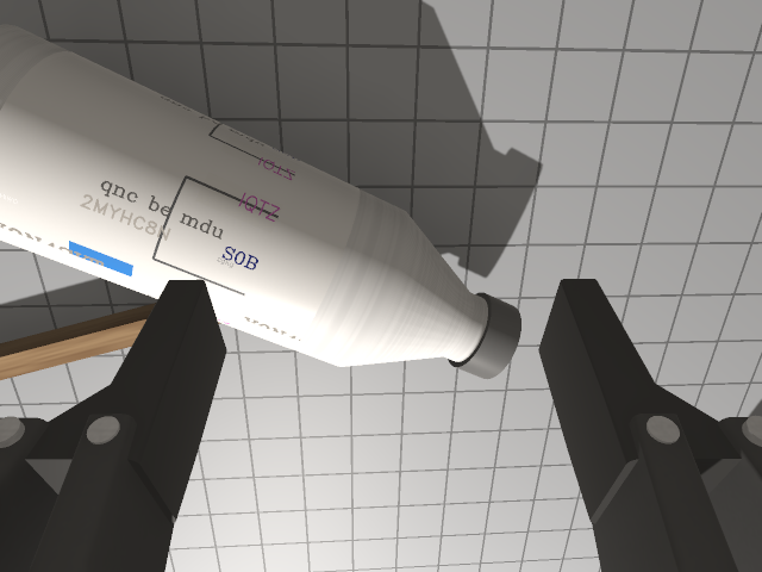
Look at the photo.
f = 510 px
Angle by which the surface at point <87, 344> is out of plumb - 90 deg
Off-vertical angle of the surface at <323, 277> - 74 deg
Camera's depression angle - 64 deg
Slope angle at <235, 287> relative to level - 8 deg
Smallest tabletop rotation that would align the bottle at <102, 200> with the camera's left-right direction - 27 deg
